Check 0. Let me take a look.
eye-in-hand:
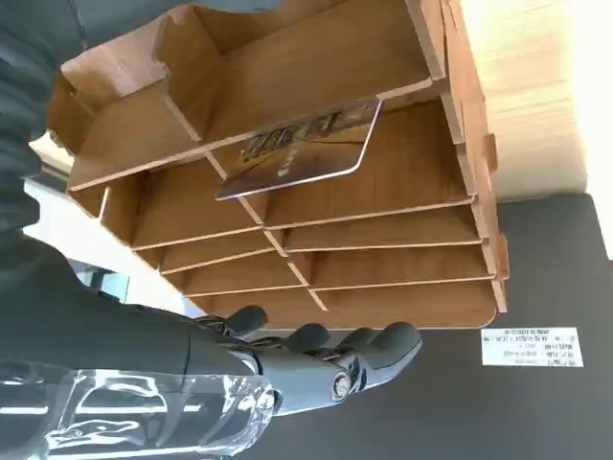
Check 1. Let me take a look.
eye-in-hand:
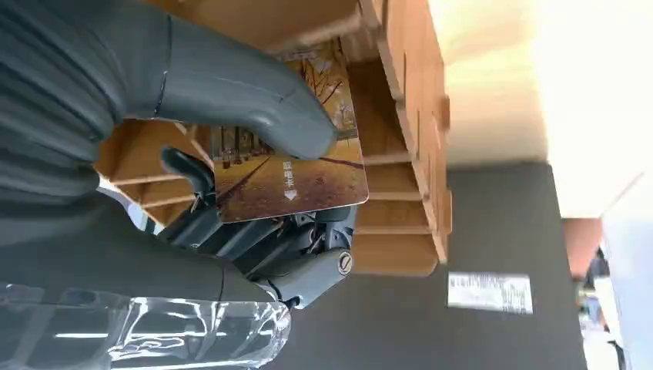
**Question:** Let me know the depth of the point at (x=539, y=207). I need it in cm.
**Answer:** 31.5

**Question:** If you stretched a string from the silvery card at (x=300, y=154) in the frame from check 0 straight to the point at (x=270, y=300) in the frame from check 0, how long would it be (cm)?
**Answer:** 16.6

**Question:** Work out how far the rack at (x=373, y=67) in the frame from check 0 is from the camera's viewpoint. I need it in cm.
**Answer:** 14.5

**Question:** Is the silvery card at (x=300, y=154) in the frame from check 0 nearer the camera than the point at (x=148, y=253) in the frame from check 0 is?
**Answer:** yep

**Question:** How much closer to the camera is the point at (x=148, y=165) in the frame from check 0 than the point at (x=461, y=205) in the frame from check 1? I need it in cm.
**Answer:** 14.8

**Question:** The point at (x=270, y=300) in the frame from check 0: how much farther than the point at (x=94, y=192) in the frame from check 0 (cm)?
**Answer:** 3.9

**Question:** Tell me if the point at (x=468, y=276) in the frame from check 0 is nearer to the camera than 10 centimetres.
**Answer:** nope

